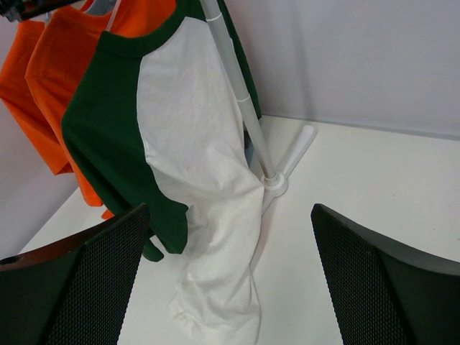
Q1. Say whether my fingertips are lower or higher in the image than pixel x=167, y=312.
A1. Higher.

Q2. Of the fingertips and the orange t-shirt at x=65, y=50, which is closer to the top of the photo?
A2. The orange t-shirt at x=65, y=50.

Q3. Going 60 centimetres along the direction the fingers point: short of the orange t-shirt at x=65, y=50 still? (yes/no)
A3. No.

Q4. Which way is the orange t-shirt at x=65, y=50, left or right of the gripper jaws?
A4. left

